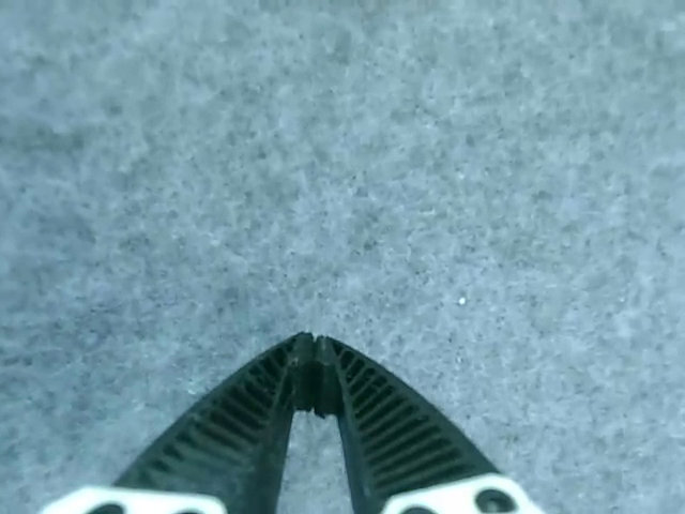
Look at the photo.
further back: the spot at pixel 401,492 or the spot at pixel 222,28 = spot at pixel 222,28
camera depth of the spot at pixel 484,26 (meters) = 0.18
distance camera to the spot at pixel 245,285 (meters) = 0.17
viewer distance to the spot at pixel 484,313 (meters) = 0.17
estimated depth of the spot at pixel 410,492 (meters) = 0.08
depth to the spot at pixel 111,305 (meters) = 0.17
